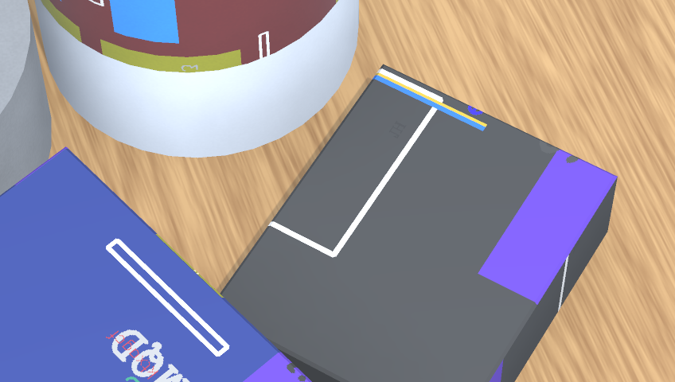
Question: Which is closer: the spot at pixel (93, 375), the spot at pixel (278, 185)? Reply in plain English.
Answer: Comparing the spot at pixel (93, 375) with the spot at pixel (278, 185), the nearer to the camera is the spot at pixel (93, 375).

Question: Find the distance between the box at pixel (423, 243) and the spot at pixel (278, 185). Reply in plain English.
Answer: The direct distance between the box at pixel (423, 243) and the spot at pixel (278, 185) works out to 5.9 cm.

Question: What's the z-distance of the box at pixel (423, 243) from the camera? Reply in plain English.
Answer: Seen from the camera, the box at pixel (423, 243) lies at a depth of 56.8 cm.

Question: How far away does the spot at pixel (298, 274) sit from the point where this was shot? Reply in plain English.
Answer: Seen from the camera, the spot at pixel (298, 274) lies at a depth of 56.3 cm.

